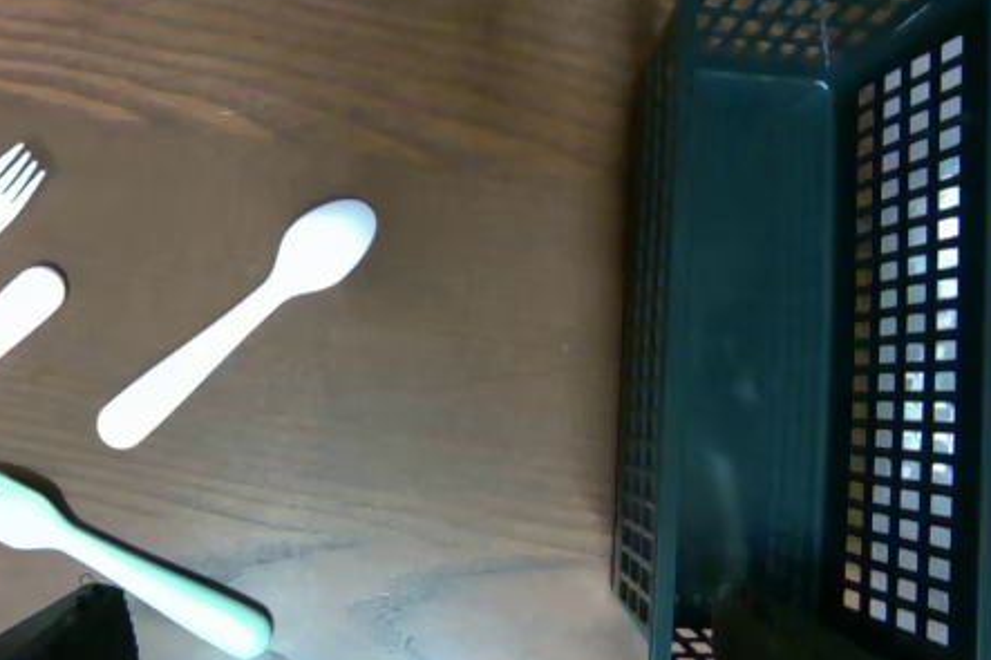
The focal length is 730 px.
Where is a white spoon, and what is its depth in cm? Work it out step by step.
Position in the image: (325, 244)
Endpoints: (117, 445), (366, 205)
Size in the image = sqrt((366 - 117)**2 + (445 - 205)**2) = 346 px
Physical size ~ 15.8 cm
Depth = focal length * physical size / size in the image = 730 * 15.8 / 346 = 33.3 cm
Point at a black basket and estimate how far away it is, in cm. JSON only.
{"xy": [813, 381], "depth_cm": 34.9}
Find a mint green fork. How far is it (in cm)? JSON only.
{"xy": [16, 515], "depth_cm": 31.8}
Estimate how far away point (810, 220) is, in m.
0.352
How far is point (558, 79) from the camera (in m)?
0.350
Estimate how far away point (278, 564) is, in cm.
33.3
